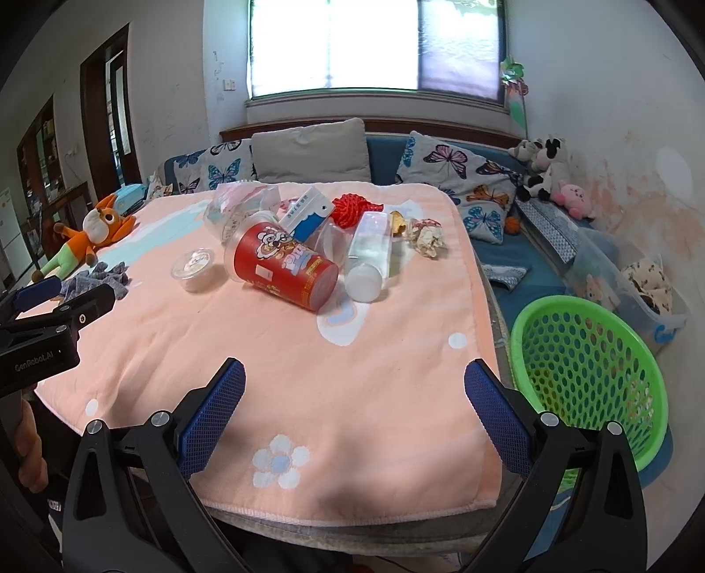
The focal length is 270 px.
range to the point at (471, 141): 138.2 cm
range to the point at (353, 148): 116.8 cm
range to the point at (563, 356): 33.3 cm
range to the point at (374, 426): 18.9 cm
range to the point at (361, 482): 15.2 cm
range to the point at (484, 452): 16.2 cm
